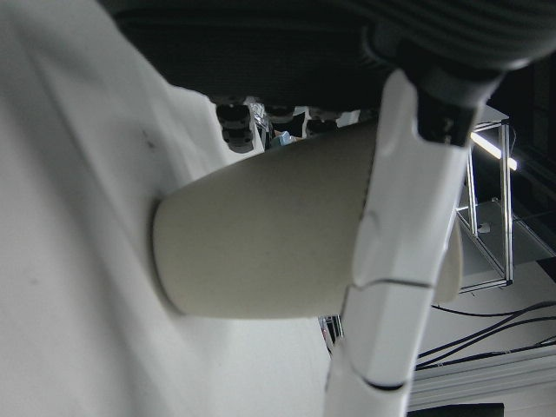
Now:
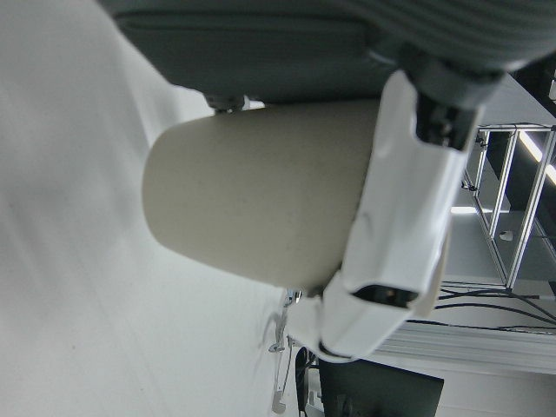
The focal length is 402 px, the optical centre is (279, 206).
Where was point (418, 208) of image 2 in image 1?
moved
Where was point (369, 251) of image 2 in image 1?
moved
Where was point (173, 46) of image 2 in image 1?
on the gripper
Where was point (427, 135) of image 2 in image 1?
on the gripper
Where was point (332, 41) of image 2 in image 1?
on the gripper
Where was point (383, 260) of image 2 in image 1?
moved
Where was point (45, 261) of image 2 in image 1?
out of view
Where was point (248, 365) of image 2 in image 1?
out of view
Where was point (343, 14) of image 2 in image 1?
on the gripper
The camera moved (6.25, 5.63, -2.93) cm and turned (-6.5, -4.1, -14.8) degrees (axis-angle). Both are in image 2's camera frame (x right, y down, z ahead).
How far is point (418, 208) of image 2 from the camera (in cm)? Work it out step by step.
In image 1: it moved, so can't triangulate
Depth: about 7.7 cm
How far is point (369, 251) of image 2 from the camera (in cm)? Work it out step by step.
In image 1: it moved, so can't triangulate
Depth: about 8.4 cm
